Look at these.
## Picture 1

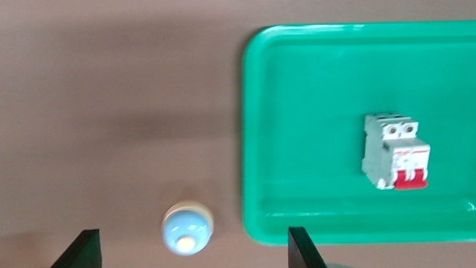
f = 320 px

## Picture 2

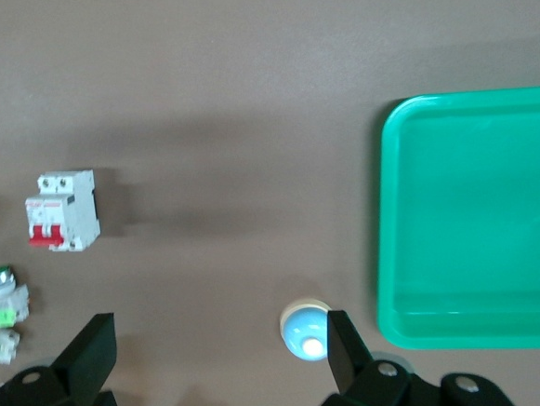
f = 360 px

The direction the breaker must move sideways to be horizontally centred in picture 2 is right.
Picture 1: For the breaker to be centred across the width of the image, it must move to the left.
